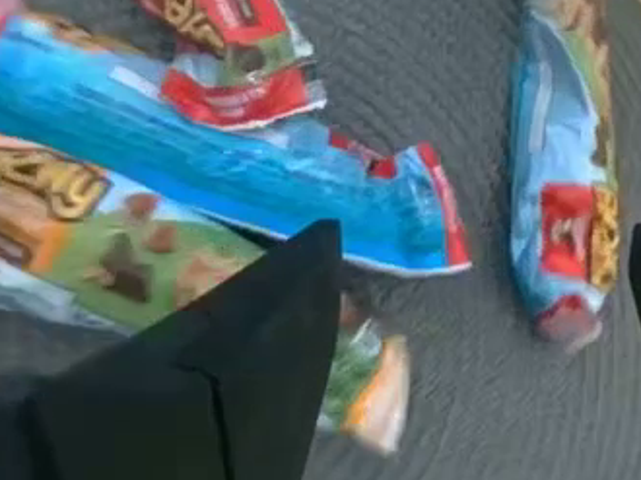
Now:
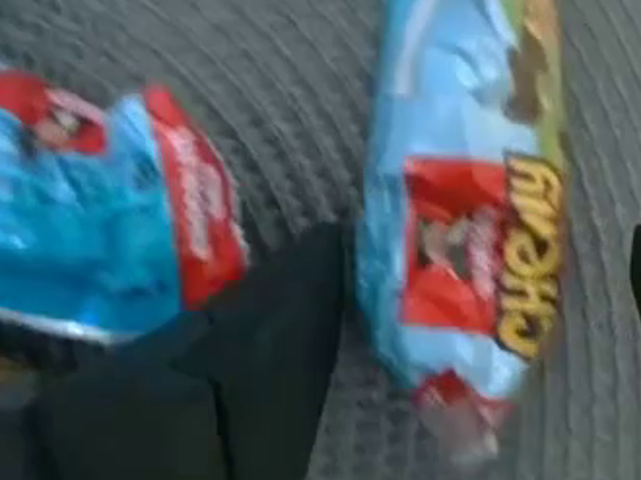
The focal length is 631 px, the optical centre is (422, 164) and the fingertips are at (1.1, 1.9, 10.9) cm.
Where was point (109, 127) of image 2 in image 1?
[400, 164]
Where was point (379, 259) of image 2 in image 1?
[527, 239]
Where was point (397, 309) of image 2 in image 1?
[540, 267]
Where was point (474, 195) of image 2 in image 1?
[577, 205]
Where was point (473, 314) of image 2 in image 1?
[577, 269]
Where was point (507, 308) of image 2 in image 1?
[595, 266]
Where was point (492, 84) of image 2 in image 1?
[586, 146]
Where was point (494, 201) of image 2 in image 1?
[587, 208]
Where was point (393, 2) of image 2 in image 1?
[520, 93]
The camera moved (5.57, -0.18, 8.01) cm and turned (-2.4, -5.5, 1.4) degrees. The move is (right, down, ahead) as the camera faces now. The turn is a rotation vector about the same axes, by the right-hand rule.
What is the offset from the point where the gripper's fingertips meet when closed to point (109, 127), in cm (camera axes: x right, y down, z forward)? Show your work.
Match in image 1: (400, 164)
Lens distortion: small
Corrected for the turn = (400, 164) rotated by (2.4, 5.5, -1.4) degrees = (460, 137)
Parallax in x = 460 - 109 = 351 px
Pixels from centre = 460 - 422 = 38 px
Depth = (focal length * move right - pixels from centre * move ahead) / parallax = (631 * 5.57 - 38 * 8.01) / 351 = (3514.67 - 304.38) / 351 = 3210.29 / 351 = 9.1 cm
Right of the camera = (x - centre x) * depth / focal length = (109 - 422) * 9.1 / 631 = -4.5 cm
Down from the camera = (y - centre y) * depth / focal length = (127 - 164) * 9.1 / 631 = -0.5 cm
Offset = (right, down, depth) - fingertips = (-4.5, -0.5, 9.1) - (1.1, 1.9, 10.9) = (-5.6, -2.4, -1.8) cm
Is that point where the fingertips would close? no
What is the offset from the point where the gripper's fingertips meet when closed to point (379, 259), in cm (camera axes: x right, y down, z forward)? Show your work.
Match in image 1: (527, 239)
Lens distortion: small
Corrected for the turn = (527, 239) rotated by (2.4, 5.5, -1.4) degrees = (591, 210)
Parallax in x = 591 - 379 = 212 px
Pixels from centre = 591 - 422 = 169 px
Depth = (focal length * move right - pixels from centre * move ahead) / parallax = (631 * 5.57 - 169 * 8.01) / 212 = (3514.67 - 1353.69) / 212 = 2160.98 / 212 = 10.2 cm
Right of the camera = (x - centre x) * depth / focal length = (379 - 422) * 10.2 / 631 = -0.7 cm
Down from the camera = (y - centre y) * depth / focal length = (259 - 164) * 10.2 / 631 = 1.5 cm
Offset = (right, down, depth) - fingertips = (-0.7, 1.5, 10.2) - (1.1, 1.9, 10.9) = (-1.8, -0.4, -0.7) cm
Is that point where the fingertips would close? yes
